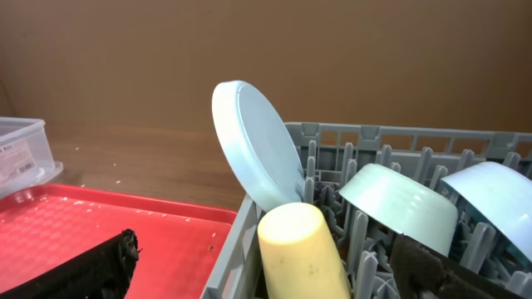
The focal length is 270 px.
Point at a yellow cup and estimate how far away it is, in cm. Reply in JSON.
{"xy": [305, 275], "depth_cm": 20.6}
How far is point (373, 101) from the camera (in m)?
0.572
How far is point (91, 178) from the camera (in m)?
0.505
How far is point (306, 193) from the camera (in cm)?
32.0
